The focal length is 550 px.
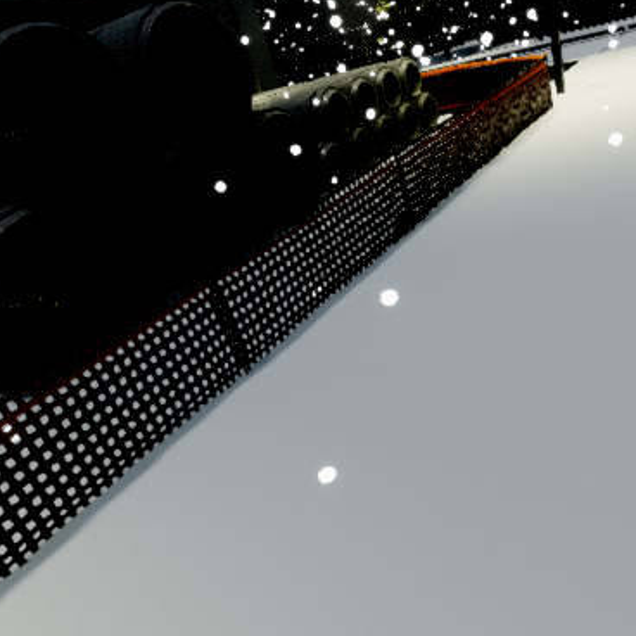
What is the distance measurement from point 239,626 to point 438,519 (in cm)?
118

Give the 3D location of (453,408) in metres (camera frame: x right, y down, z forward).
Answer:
(0.98, 0.64, 3.86)

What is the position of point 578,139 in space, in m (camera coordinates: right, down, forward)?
(4.44, -3.04, 8.92)

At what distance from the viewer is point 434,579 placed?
2764mm

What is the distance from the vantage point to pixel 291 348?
543cm

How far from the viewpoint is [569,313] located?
4440 mm

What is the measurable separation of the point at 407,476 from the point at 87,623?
198cm

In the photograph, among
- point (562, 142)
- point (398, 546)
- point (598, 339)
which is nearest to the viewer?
point (398, 546)

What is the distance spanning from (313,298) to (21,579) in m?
3.38

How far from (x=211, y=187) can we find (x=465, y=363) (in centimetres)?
604

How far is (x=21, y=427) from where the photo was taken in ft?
12.5

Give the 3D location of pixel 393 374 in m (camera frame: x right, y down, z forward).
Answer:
(0.64, 0.46, 4.50)

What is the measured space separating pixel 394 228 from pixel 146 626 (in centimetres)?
513

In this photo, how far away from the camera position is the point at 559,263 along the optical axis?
526cm

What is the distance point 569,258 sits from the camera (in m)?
5.29

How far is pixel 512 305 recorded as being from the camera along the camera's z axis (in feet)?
15.9

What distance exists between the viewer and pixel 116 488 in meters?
4.34

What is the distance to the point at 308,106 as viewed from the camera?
36.2 ft

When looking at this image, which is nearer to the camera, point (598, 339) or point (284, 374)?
point (598, 339)

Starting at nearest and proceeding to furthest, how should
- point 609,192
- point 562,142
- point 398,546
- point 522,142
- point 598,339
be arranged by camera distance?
point 398,546, point 598,339, point 609,192, point 562,142, point 522,142

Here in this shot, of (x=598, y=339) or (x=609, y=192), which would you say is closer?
(x=598, y=339)

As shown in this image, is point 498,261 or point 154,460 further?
point 498,261

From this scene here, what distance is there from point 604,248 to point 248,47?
14.7 m
